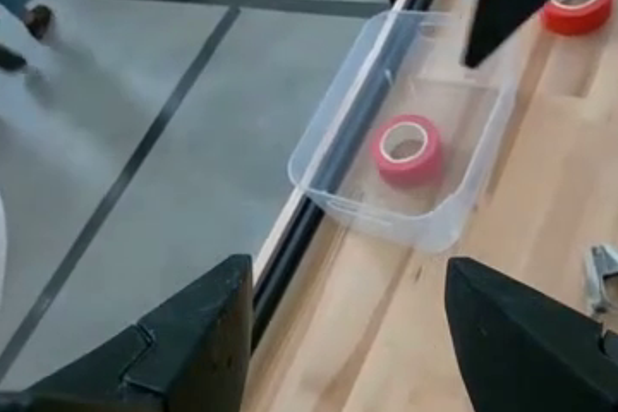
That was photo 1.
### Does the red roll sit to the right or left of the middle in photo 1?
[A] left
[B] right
[B]

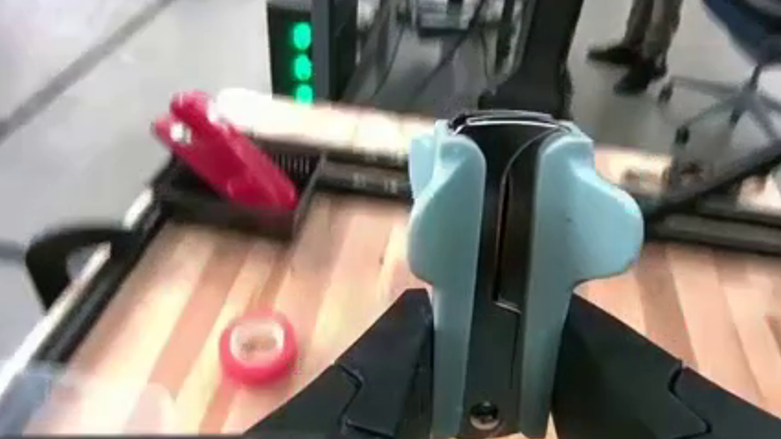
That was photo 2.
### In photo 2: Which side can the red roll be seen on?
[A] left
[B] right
[A]

